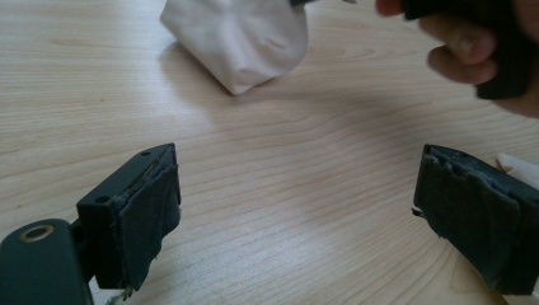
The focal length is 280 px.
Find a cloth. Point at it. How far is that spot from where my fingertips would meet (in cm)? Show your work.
Where the fingertips would meet: pixel (293, 170), depth ≈ 11.4 cm
Cloth: pixel (244, 36), depth ≈ 18.0 cm
Ahead = object depth - fingertip depth = 18.0 - 11.4 = 6.6 cm
Right of the fingertips ≈ -2.6 cm
Down from the fingertips ≈ -8.4 cm
Total distance = √(ahead² + right² + down²) = √(6.6² + (-2.6)² + (-8.4)²) = 11.0 cm
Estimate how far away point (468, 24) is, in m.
0.15
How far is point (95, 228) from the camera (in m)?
0.06
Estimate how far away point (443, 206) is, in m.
0.08
